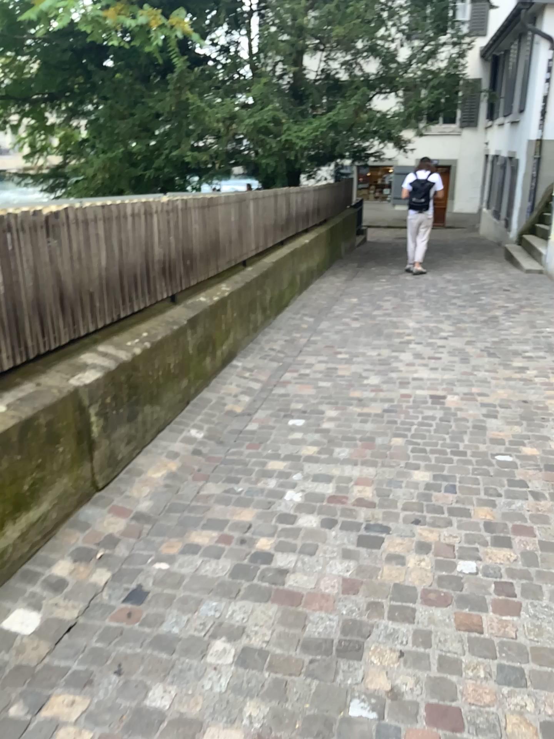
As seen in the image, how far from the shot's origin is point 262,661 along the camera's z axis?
6.10ft

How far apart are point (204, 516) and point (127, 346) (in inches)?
38.8

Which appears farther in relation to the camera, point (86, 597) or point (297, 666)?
point (86, 597)

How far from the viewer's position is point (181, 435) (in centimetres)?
356

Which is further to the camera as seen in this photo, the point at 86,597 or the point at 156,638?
the point at 86,597

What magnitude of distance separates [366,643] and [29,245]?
1906 millimetres

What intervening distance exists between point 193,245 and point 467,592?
305 cm

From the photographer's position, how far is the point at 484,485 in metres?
2.89

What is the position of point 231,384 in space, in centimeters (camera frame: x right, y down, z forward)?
(-33, 16, 447)

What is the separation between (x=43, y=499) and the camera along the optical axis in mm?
2379

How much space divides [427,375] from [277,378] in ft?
3.67

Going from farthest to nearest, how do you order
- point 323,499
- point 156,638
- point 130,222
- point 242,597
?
point 130,222, point 323,499, point 242,597, point 156,638

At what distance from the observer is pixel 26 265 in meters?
2.40

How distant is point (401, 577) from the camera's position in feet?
7.33

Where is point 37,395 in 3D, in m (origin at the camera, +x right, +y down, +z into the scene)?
(-0.93, 0.13, 2.40)

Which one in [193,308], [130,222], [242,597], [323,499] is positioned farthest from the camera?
[193,308]

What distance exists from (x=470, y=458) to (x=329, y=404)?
1103 millimetres

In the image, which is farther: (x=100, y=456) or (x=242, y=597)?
(x=100, y=456)

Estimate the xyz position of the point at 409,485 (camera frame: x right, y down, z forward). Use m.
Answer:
(0.64, 0.59, 2.92)

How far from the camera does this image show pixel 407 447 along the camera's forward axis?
11.0ft

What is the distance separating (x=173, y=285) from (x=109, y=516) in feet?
5.91

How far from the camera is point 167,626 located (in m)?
2.02

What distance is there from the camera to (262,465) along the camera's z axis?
10.4 ft
